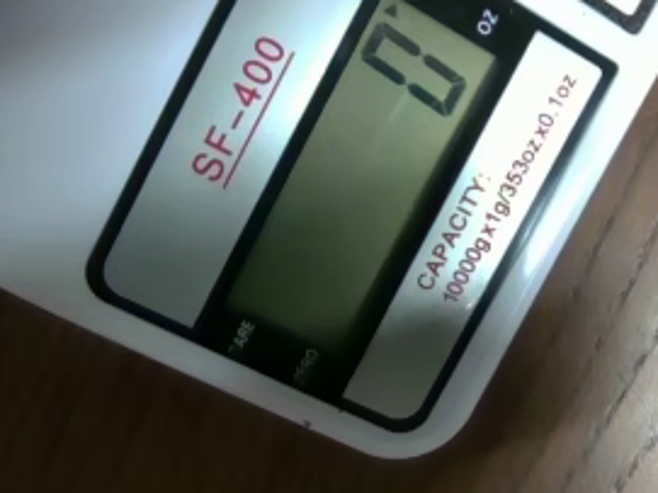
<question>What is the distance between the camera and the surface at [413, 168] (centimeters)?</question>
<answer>I'd say 12.2 cm.</answer>
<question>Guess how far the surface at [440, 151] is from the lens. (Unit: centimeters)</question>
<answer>Estimated at 12.2 cm.</answer>
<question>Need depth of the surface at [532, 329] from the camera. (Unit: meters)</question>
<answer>The camera is 0.139 m from the surface at [532, 329].</answer>
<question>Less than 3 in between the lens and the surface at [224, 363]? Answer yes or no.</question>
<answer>No.</answer>
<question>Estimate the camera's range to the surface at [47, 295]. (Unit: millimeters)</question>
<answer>I'd estimate 125 mm.</answer>
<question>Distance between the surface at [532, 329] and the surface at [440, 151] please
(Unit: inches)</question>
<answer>They're about 1.6 in apart.</answer>
